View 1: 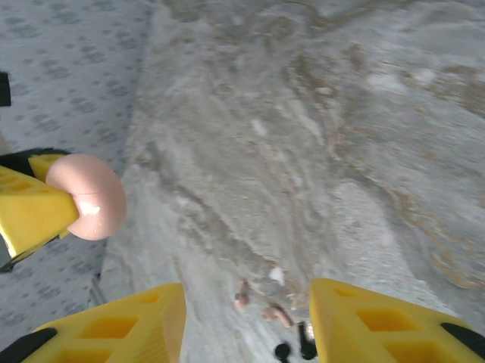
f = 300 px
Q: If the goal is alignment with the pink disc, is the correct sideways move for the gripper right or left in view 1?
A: Left.
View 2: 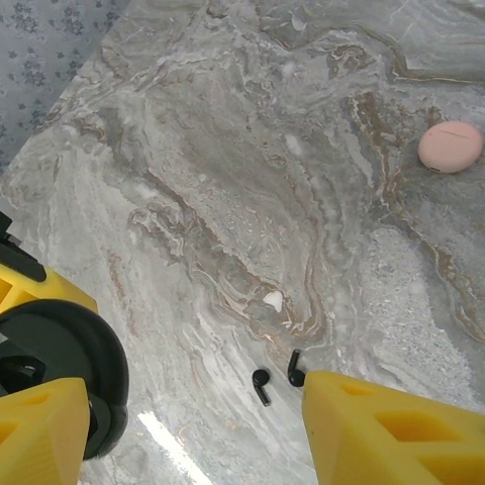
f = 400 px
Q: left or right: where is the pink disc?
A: Right.
